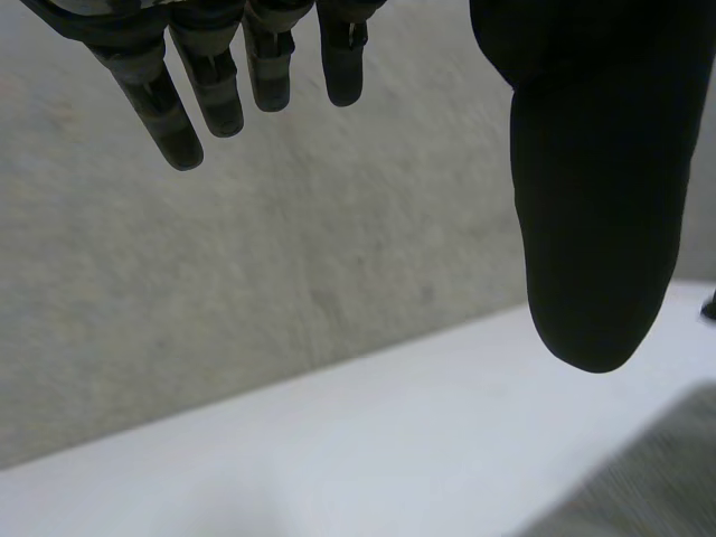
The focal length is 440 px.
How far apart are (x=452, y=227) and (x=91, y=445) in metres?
0.619

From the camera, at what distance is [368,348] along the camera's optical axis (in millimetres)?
710

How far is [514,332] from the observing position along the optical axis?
0.672m

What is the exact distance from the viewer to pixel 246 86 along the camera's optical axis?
608 mm

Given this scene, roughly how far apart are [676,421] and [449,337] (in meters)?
0.374

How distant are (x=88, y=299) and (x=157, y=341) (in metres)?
0.098

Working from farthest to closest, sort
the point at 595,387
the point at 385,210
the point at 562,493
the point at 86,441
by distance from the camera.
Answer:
the point at 385,210 → the point at 86,441 → the point at 595,387 → the point at 562,493

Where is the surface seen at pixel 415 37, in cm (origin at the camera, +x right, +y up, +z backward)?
(9.3, 38.5, -71.4)

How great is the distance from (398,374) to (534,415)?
21.3cm

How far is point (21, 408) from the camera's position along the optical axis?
52.7 centimetres

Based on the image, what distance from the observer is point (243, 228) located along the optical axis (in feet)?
2.038

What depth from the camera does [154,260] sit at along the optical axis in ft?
1.895

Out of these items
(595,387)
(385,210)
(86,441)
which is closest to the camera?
(595,387)

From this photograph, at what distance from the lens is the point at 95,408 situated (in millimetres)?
558

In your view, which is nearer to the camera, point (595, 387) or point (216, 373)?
point (595, 387)

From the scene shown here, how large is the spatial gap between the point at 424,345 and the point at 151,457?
40.8 cm

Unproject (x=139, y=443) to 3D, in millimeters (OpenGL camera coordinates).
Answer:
(-265, -207, -526)

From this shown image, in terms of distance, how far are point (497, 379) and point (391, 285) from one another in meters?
0.258

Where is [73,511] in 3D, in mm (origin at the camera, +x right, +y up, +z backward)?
(-263, -221, -401)

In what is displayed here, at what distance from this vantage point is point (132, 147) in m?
0.560

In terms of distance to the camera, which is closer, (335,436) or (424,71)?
(335,436)

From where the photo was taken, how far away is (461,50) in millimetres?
750

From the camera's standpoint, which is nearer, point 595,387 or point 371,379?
point 595,387
